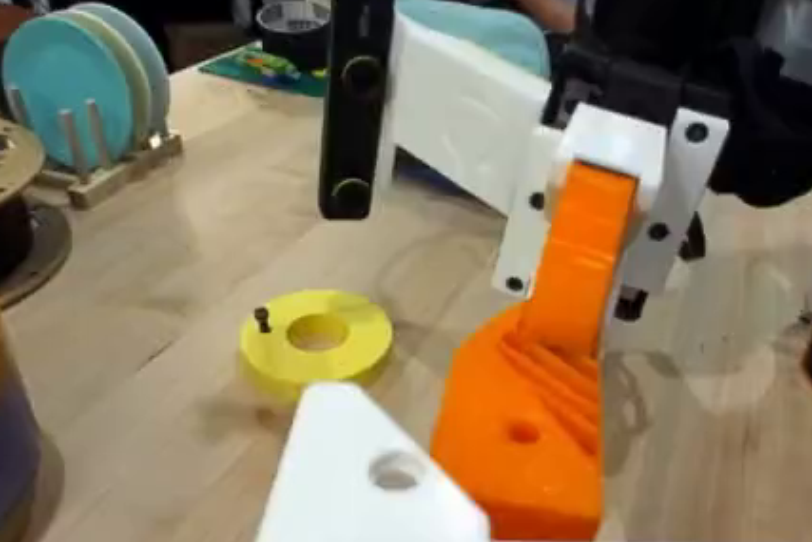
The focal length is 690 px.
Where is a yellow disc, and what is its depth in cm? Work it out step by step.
Location: (328, 341)
Endpoints: (243, 358), (389, 323)
Size in pixels = √((389 − 243)² + (358 − 323)²) = 150 px
Physical size ≈ 8.7 cm
Distance = focal length × physical size ÷ size in pixels = 690 × 8.7 ÷ 150 = 40.0 cm
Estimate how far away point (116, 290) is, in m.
0.461
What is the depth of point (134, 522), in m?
0.321
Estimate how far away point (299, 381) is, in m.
0.383
